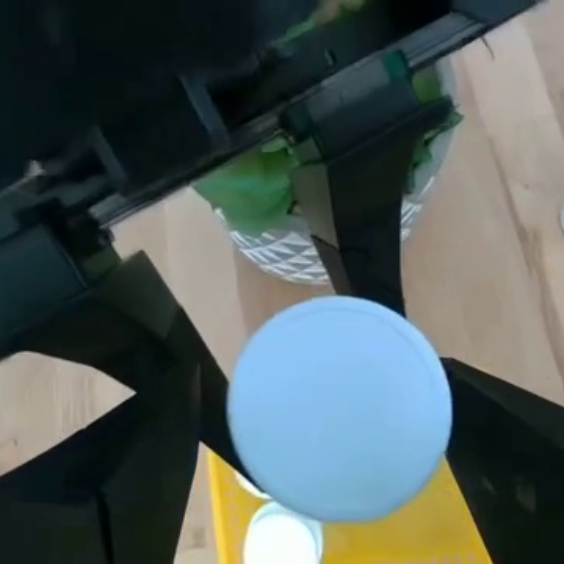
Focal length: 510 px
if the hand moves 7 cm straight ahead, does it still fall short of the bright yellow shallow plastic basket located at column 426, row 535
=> yes
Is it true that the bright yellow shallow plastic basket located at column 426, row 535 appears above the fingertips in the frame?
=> no
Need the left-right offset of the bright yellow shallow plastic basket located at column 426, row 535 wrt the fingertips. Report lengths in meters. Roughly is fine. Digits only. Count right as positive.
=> 0.08
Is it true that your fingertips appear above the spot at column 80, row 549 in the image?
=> yes
